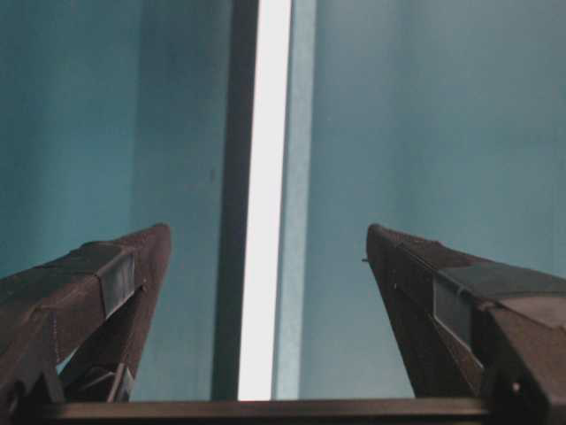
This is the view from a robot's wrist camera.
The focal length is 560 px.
In this photo, of the point at (118,297) and the point at (376,371), the more distant one is the point at (376,371).
Straight-line distance, the point at (94,40) to the board at (265,177): 5.0 inches.
The distance from the camera to the board at (265,177) is 12.7 inches.
The scene depth at the point at (217,78) is 12.8 inches.
From the viewpoint of this photo, the point at (539,72) is 12.9 inches away.
The camera is separated from the point at (94,40) by 12.7 inches.
Looking through the camera, the point at (327,349) is about 12.6 inches away.
Measured from the camera, the point at (157,155) is 12.7 inches away.
